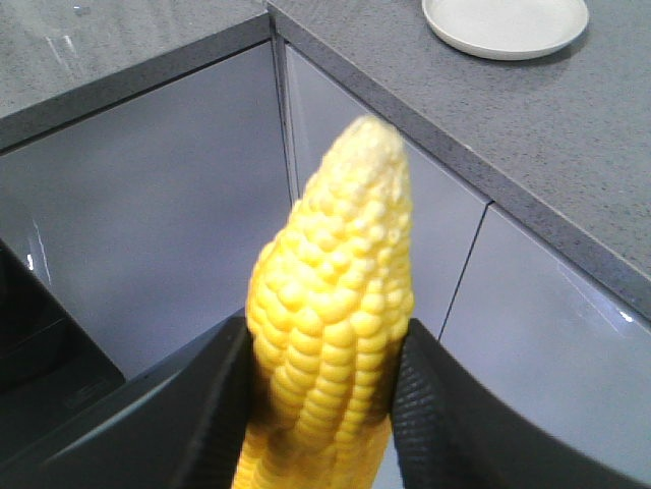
Work out how far the spot at pixel (107, 29) is from the camera's viewpoint. I need it in mm.
Roughly 725 mm from the viewpoint.
I want to know how far the spot at pixel (271, 43) is from the camera. I need it in mm.
About 790 mm.
The spot at pixel (172, 347) is how far from the camera (mm)?
Roughly 1186 mm from the viewpoint.
Does the spot at pixel (261, 408) or the spot at pixel (78, 105) sit farther from the camera?
The spot at pixel (78, 105) is more distant.
Work out how far the spot at pixel (261, 408) is from the spot at pixel (271, 43). I need it in mm.
760 mm
distance from camera to the spot at pixel (339, 164) (mm)?
It's roughly 103 mm from the lens.
